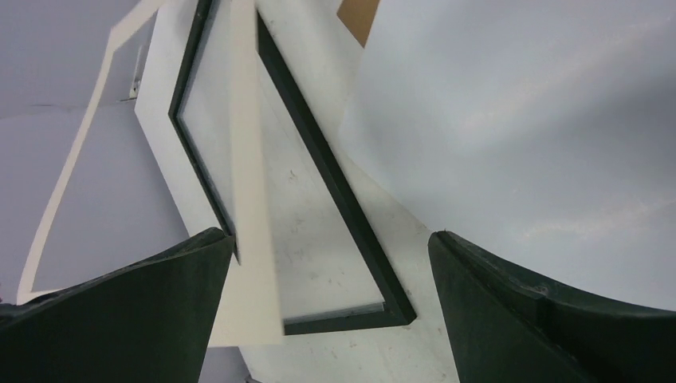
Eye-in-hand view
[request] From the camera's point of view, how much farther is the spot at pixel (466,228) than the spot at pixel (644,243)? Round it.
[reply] 8 centimetres
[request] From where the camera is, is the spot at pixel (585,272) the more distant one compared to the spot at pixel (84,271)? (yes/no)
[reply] no
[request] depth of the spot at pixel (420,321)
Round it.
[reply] 33 centimetres
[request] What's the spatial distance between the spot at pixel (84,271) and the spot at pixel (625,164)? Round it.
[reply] 89 centimetres
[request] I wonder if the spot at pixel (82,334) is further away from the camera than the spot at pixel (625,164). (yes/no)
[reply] no
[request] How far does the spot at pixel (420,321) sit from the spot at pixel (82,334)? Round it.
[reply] 31 centimetres
